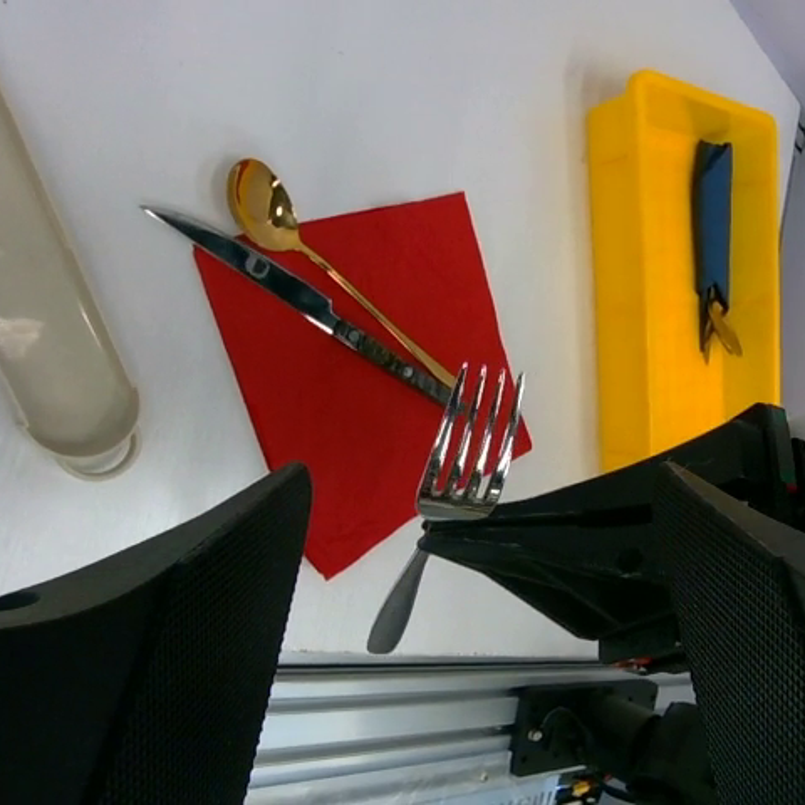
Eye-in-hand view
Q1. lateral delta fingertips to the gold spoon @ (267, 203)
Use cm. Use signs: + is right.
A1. -11

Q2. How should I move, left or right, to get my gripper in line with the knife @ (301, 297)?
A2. left

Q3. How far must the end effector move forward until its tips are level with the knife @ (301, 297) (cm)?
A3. 21

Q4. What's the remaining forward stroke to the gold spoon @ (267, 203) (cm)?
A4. 22

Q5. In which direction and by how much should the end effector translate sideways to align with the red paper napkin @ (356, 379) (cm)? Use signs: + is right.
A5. -8

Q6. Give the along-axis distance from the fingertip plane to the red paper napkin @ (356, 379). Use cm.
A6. 19

